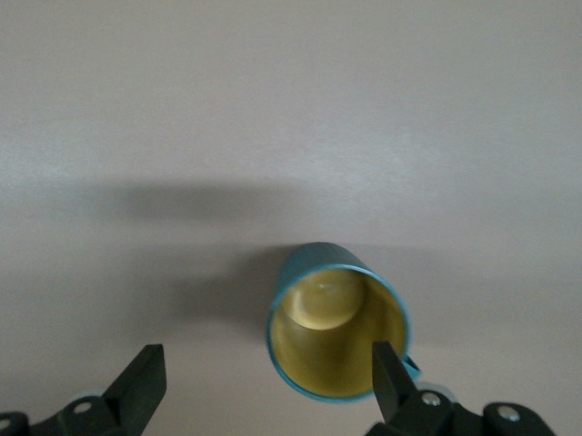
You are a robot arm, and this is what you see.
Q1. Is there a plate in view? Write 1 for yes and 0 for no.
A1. 0

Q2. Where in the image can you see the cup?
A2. (336,331)

